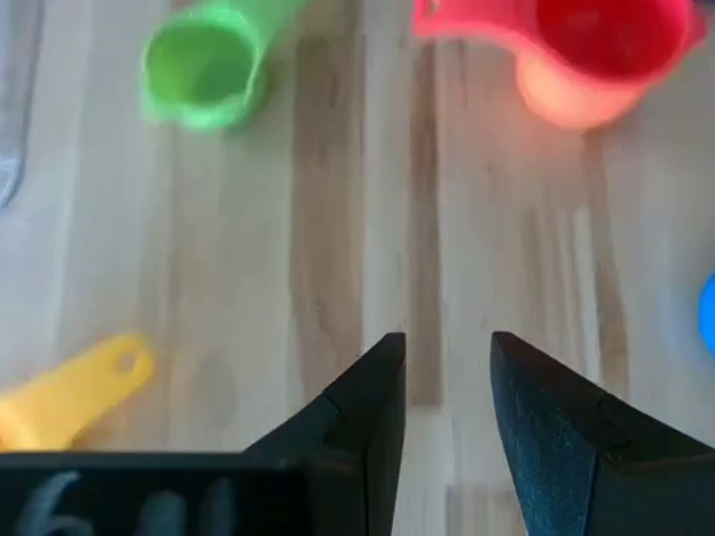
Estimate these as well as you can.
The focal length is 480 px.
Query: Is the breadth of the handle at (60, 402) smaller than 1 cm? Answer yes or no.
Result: No.
